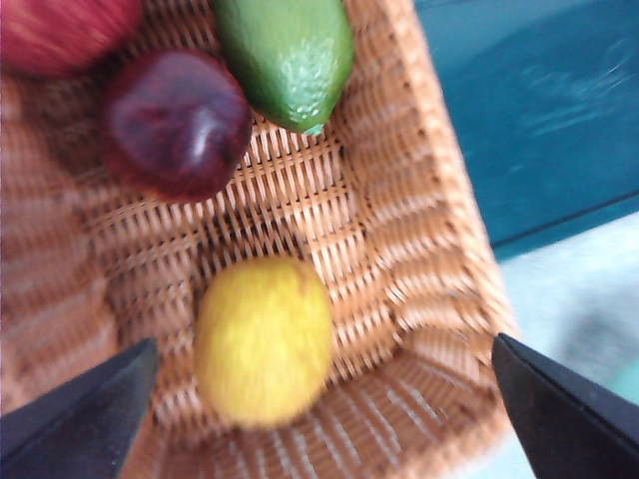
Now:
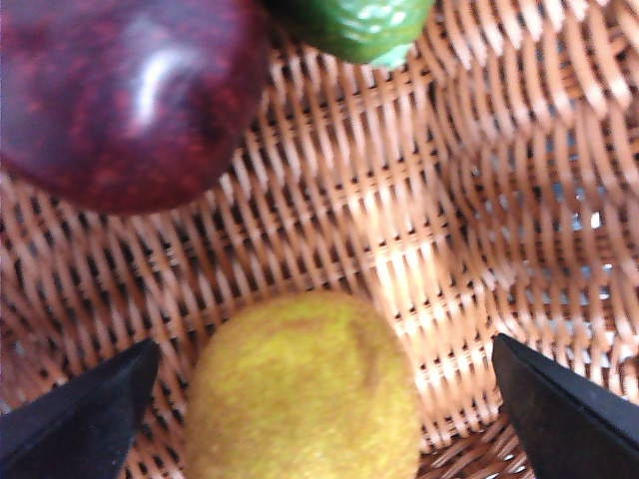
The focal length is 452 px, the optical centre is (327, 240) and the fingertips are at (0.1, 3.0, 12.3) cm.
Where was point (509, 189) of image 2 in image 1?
[384, 206]
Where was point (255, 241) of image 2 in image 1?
[237, 235]
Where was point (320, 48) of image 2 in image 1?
[278, 124]
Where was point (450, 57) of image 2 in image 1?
[349, 133]
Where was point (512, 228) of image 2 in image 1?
[389, 230]
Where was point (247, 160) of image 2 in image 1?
[234, 186]
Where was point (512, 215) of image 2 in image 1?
[388, 222]
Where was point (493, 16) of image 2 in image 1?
[366, 112]
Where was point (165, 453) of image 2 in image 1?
[182, 373]
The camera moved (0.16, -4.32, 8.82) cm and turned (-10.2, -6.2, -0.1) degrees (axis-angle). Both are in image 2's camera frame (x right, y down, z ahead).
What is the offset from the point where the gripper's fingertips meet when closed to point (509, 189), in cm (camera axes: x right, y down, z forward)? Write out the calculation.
Match in image 1: (384, 206)
Lens distortion: small
Without the rotation = (384, 206) rotated by (10.2, 6.2, 0.1) degrees = (437, 122)
Shift in x = 437 - 509 = -72 px
Pixels from centre = 437 - 327 = 110 px
Depth = (focal length * move right - pixels from centre * move ahead) / shift = (452 * 0.16 - 110 * 8.82) / (-72) = (72.32 - 970.2) / (-72) = -897.88 / (-72) = 12.5 cm
Right of the camera = (x - centre x) * depth / focal length = (509 - 327) * 12.5 / 452 = 5.0 cm
Down from the camera = (y - centre y) * depth / focal length = (189 - 240) * 12.5 / 452 = -1.4 cm
From the fingertips = (right, down, depth) - fingertips = (5.0, -1.4, 12.5) - (0.1, 3.0, 12.3) = (4.9, -4.4, 0.2) cm
Between the fingers? no
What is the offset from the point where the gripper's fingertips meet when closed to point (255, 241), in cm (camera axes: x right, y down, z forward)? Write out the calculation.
Match in image 1: (237, 235)
Lens distortion: small
Without the rotation = (237, 235) rotated by (10.2, 6.2, 0.1) degrees = (286, 154)
Shift in y = 154 - 241 = -87 px
Pixels from centre = 154 - 240 = -86 px
Depth = (focal length * move down - pixels from centre * move ahead) / shift = (452 * (-4.32) - (-86) * 8.82) / (-87) = (-1952.64 - (-758.52)) / (-87) = -1194.12 / (-87) = 13.7 cm
Right of the camera = (x - centre x) * depth / focal length = (255 - 327) * 13.7 / 452 = -2.2 cm
Down from the camera = (y - centre y) * depth / focal length = (241 - 240) * 13.7 / 452 = 0.0 cm
From the fingertips = (right, down, depth) - fingertips = (-2.2, 0.0, 13.7) - (0.1, 3.0, 12.3) = (-2.3, -3.0, 1.4) cm
Between the fingers? no
